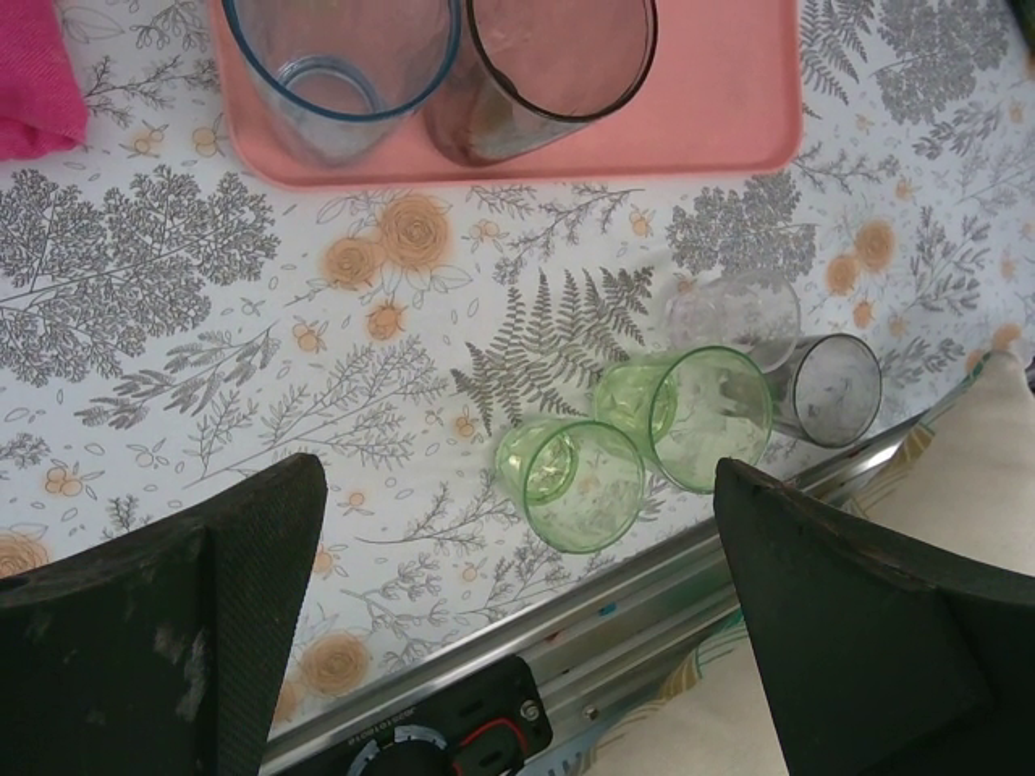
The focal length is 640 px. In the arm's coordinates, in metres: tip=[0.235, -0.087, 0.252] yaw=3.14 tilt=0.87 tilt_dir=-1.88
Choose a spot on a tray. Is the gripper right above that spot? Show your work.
Tray: at (717, 109)
Going straight down, the gripper lands at: (385, 398)
Offset right in the picture ~ 0.230 m
Offset up in the picture ~ 0.194 m
Picture right, in the arm's axes = (cos(yaw), sin(yaw)) = (cos(3.14), sin(3.14)) = (-1.000, 0.002)
Picture up, in the arm's axes = (-sin(yaw), cos(yaw)) = (-0.002, -1.000)
Move = offset right * picture right + offset up * picture up = 0.230 * (-1.000, 0.002) + 0.194 * (-0.002, -1.000) = (-0.230, -0.194) m
New position = tip + move = (0.235, -0.087) + (-0.230, -0.194) = (0.005, -0.281) m
Length of the move = sqrt((-0.230)**2 + (-0.194)**2) = 0.301 m
Lined up (within 0.02 m)? 0.301 >= 0.02, so no
